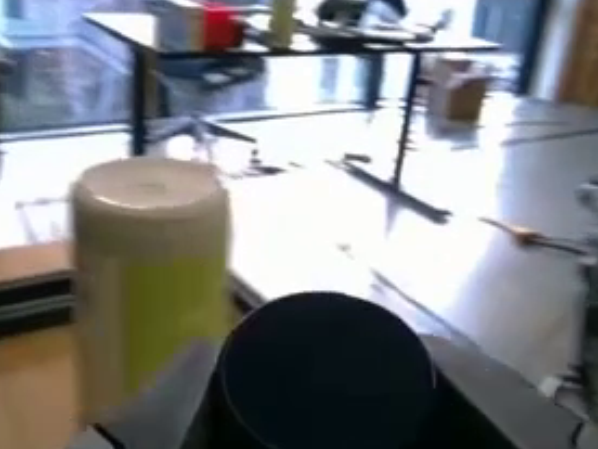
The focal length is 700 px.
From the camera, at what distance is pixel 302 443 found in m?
0.082

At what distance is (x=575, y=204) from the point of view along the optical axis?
3.480 m

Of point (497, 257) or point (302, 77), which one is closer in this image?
point (497, 257)

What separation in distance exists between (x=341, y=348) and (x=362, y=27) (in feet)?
9.745

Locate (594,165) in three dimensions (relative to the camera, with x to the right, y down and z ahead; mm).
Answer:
(1680, -332, 4098)

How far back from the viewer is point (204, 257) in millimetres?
431

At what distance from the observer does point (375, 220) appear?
10.260 ft

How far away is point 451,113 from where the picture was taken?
4.289m

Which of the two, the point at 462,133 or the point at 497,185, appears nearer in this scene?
the point at 497,185

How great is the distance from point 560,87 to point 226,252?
16.201 ft

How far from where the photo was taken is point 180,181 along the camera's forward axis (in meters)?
0.450

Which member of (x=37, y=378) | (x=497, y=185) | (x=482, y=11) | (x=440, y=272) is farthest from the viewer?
(x=482, y=11)

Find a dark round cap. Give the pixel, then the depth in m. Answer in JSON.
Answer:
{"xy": [323, 391], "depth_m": 0.087}

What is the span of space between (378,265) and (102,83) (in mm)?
1761

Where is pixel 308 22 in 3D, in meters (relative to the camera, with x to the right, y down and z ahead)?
(0.034, -0.782, 2.744)

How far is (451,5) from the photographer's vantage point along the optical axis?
179.61 inches

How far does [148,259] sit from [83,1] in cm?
325.3

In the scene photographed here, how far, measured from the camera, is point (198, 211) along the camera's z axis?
420 millimetres
